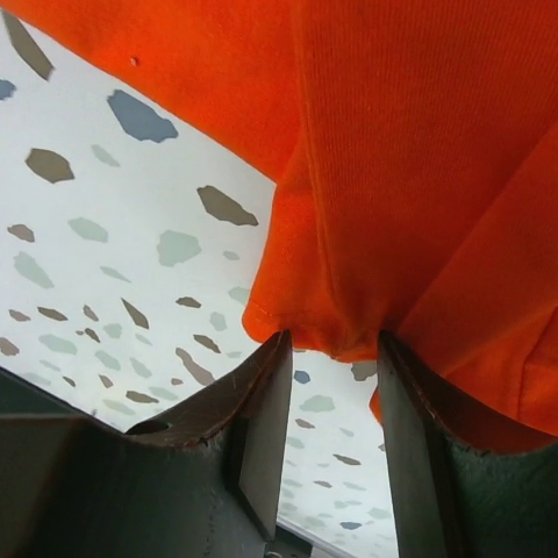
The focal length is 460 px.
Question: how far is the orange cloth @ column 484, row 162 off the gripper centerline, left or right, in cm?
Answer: About 3.0 cm to the right.

